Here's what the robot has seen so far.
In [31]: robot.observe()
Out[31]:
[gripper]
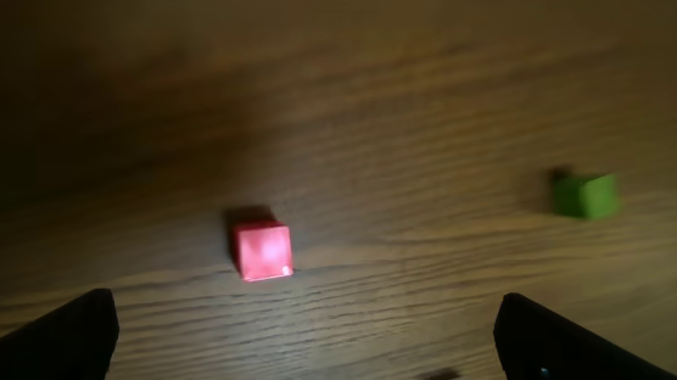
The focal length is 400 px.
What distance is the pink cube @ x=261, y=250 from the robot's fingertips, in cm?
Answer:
10.6 centimetres
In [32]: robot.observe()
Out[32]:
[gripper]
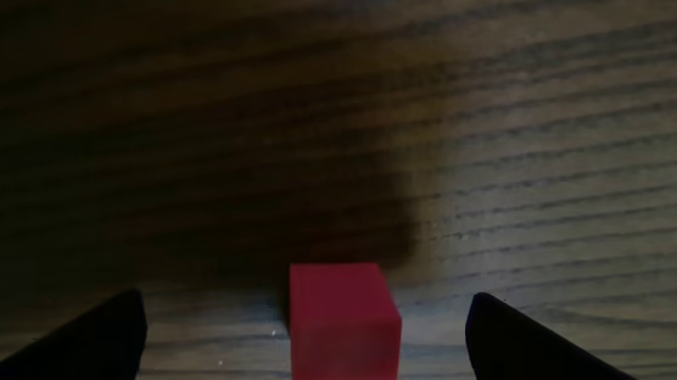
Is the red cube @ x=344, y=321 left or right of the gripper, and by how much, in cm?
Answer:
right: 1.0 centimetres
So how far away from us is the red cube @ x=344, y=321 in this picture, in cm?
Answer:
8.9 centimetres
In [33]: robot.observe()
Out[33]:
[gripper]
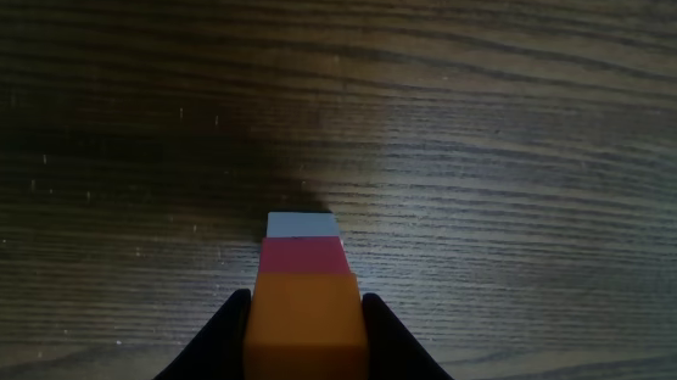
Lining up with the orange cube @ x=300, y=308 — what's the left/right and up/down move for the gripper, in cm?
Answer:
left: 0.0 centimetres, up: 0.8 centimetres
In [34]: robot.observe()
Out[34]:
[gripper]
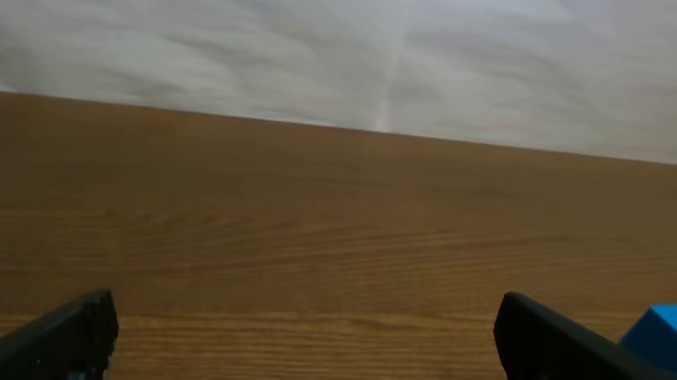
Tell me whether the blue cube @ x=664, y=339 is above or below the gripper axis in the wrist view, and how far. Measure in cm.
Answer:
down: 10.0 centimetres
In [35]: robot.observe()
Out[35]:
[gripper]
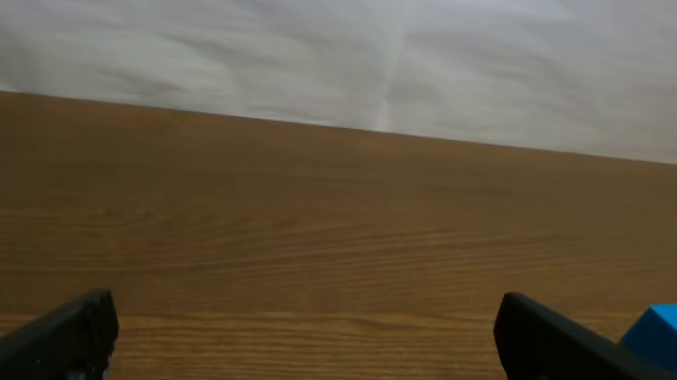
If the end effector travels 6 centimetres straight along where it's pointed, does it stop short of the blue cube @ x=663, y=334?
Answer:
yes
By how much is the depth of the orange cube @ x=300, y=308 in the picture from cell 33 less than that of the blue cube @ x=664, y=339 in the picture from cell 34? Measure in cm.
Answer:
12.3 centimetres
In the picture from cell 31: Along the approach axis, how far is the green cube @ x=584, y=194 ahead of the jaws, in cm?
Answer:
16.4 centimetres
